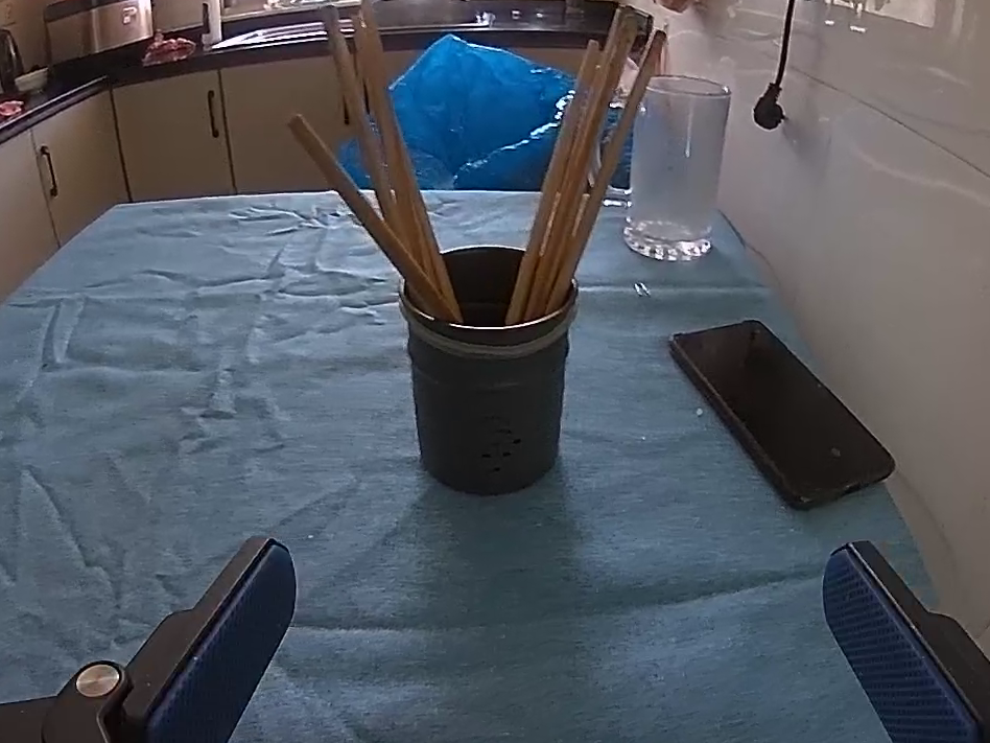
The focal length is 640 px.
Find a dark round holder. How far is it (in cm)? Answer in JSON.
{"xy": [486, 382], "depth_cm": 27.3}
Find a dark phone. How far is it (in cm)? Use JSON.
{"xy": [805, 439], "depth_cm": 34.5}
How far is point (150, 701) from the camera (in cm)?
5.9
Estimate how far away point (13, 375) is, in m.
0.353
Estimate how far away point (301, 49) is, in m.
1.338
